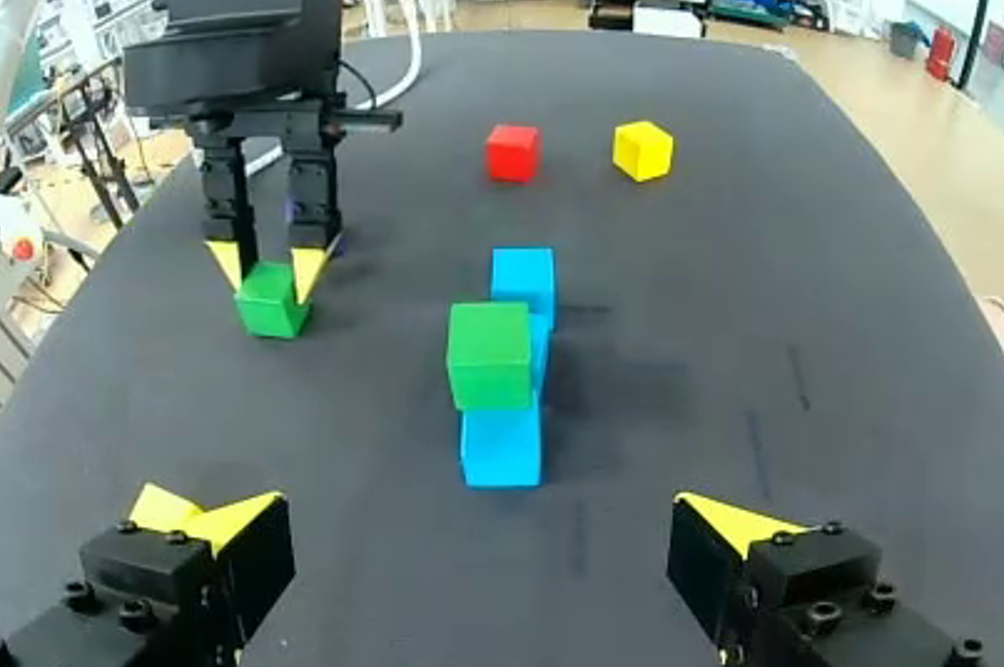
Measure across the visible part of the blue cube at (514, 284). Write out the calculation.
True span ≈ 3.0 cm
Edges: (492, 284), (554, 284)
Span in the image = 554 - 492 = 62 px
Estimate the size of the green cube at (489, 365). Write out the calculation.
True span ≈ 3.9 cm
Edges: (487, 304), (492, 409)
Span in the image = √((492 - 487)² + (409 - 304)²) = 105 px
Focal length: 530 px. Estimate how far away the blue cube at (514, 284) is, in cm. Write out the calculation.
Distance = focal length × true span / span in the image = 530 × 3.0 / 62 = 25.6 cm
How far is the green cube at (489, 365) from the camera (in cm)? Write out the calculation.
Distance = focal length × true span / span in the image = 530 × 3.9 / 105 = 19.7 cm
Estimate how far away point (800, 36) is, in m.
3.108
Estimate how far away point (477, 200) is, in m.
0.351
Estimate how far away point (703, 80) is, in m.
0.487
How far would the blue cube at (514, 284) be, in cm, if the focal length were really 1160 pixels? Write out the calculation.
Distance = focal length × true span / span in the image = 1160 × 3.0 / 62 = 56.1 cm
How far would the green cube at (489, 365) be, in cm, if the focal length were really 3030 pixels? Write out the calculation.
Distance = focal length × true span / span in the image = 3030 × 3.9 / 105 = 112.5 cm
